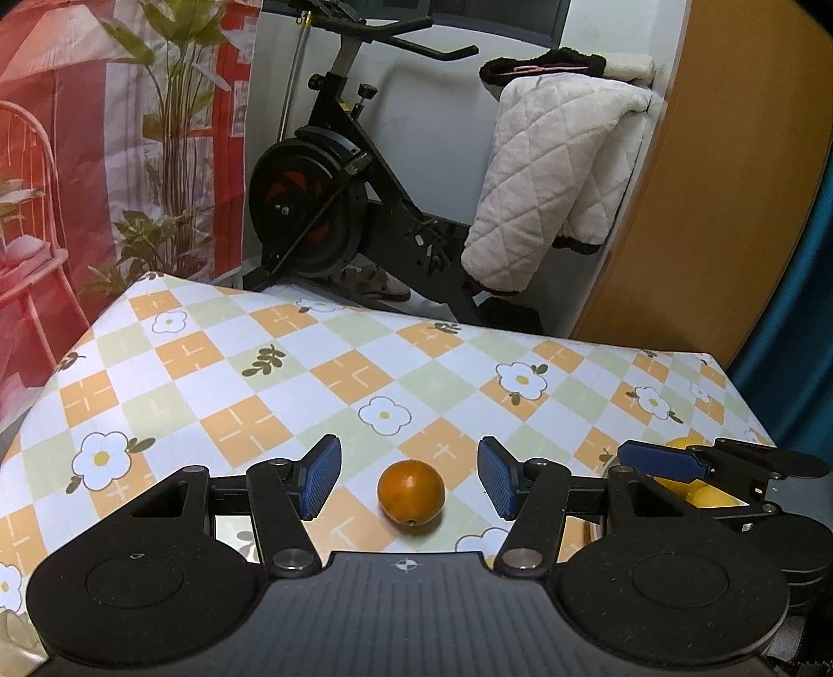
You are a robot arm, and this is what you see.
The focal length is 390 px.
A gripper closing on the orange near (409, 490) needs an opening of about 1.7 inches.
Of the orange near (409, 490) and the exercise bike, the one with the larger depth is the exercise bike.
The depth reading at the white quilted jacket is 23.2 inches.
